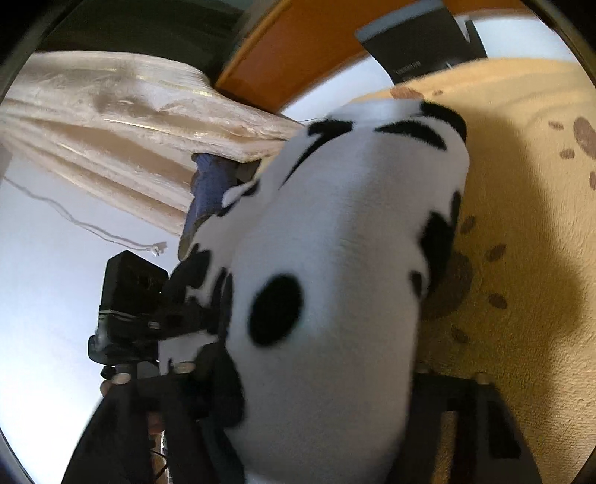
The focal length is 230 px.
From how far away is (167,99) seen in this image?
0.906ft

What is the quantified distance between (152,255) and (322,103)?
1.068 m

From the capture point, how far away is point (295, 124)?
0.332 m

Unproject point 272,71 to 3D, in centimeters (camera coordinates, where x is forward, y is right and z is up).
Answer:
(23.7, -3.8, 24.9)

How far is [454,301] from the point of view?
0.098 m

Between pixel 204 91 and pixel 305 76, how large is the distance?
0.161m

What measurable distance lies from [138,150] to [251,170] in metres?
0.417

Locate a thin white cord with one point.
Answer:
(86, 223)

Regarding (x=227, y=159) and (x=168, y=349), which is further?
(x=227, y=159)

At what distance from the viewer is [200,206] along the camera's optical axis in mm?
367

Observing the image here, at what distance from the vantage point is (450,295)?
100 mm

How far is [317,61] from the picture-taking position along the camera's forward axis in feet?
0.659

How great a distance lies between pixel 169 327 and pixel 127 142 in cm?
64.8

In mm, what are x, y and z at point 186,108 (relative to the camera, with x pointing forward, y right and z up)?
(296, -193, 248)

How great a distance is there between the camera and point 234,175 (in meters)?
0.385

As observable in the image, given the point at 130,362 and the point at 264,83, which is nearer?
the point at 130,362

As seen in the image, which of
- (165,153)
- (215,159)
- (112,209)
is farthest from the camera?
(112,209)

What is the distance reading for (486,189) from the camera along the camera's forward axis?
9.7cm

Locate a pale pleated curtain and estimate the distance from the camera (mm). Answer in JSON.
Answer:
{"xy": [123, 123], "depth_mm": 273}
